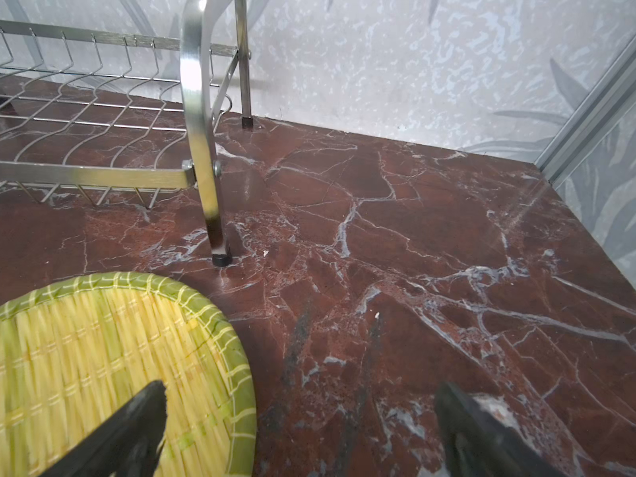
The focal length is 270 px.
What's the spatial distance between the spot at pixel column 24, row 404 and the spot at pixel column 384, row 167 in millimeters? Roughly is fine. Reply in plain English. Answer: About 367 mm apart.
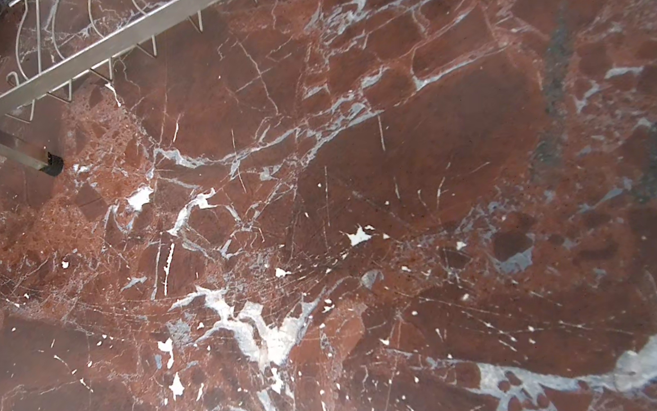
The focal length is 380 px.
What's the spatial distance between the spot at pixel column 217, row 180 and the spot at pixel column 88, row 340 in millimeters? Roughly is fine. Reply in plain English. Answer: About 141 mm apart.
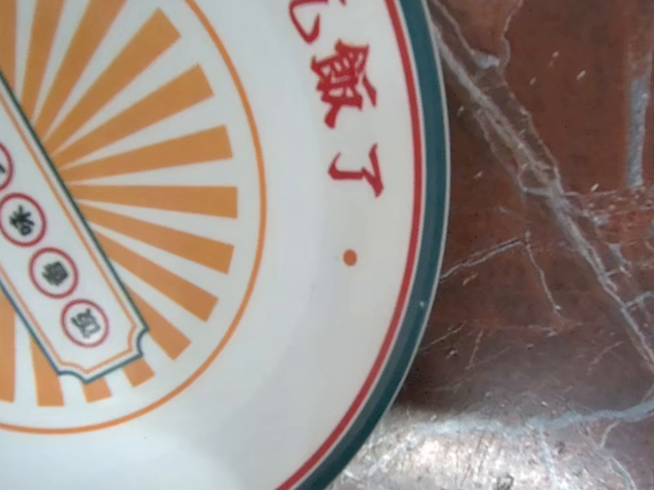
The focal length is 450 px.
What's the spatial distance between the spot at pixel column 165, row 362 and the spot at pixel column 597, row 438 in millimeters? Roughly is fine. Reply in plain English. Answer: About 112 mm apart.
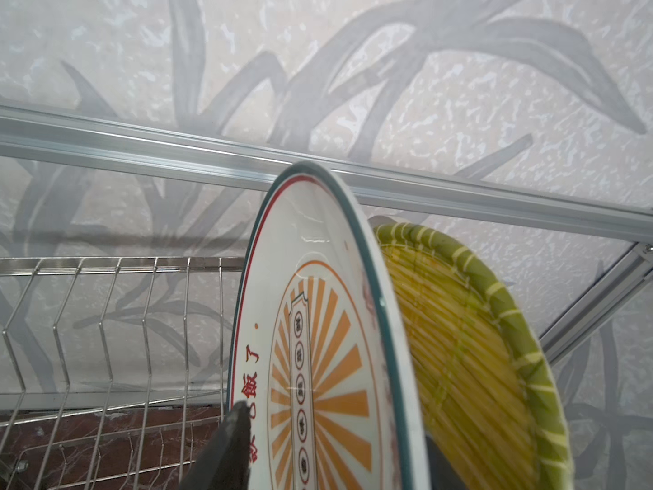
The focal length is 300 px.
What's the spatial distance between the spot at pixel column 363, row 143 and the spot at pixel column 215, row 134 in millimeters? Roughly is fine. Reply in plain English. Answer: About 140 mm apart.
